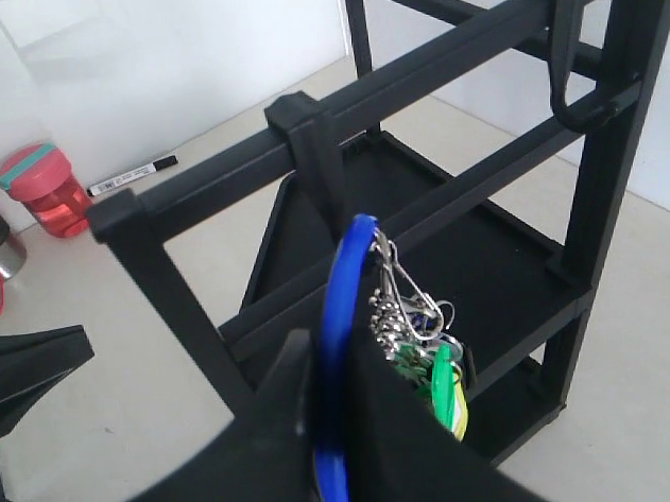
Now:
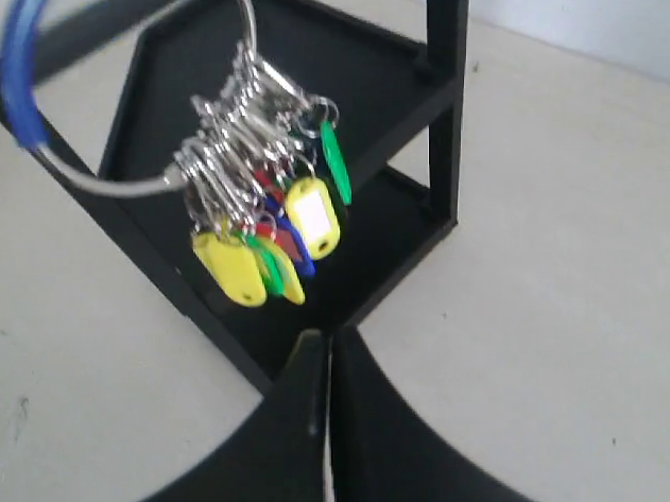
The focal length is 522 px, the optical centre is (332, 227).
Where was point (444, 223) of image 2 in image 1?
[553, 408]
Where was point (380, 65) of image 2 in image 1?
[508, 260]
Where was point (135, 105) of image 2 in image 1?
[269, 262]
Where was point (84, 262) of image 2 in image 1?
[188, 374]
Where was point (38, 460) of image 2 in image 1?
out of view
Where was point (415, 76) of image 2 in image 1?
[545, 281]
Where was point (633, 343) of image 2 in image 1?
out of view
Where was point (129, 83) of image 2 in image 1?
[266, 238]
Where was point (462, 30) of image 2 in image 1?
[603, 256]
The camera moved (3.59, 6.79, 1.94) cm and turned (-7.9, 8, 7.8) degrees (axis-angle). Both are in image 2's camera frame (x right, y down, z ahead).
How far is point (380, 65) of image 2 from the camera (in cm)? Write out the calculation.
In image 1: (508, 260)
Lens distortion: small
Corrected for the turn = (508, 260) rotated by (7.9, -8, -7.8) degrees = (428, 170)
Parallax in y = 170 - 65 = 105 px
Pixels from centre = 170 - 227 = -57 px
Depth = (focal length * move down - pixels from centre * move ahead) / parallax = (522 * 6.79 - (-57) * 1.94) / 105 = (3544.38 - (-110.58)) / 105 = 3654.96 / 105 = 34.8 cm
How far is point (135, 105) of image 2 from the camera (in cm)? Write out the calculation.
In image 1: (269, 262)
Lens distortion: small
Corrected for the turn = (269, 262) rotated by (7.9, -8, -7.8) degrees = (194, 204)
Parallax in y = 204 - 105 = 99 px
Pixels from centre = 204 - 227 = -23 px
Depth = (focal length * move down - pixels from centre * move ahead) / parallax = (522 * 6.79 - (-23) * 1.94) / 99 = (3544.38 - (-44.62)) / 99 = 3589 / 99 = 36.3 cm
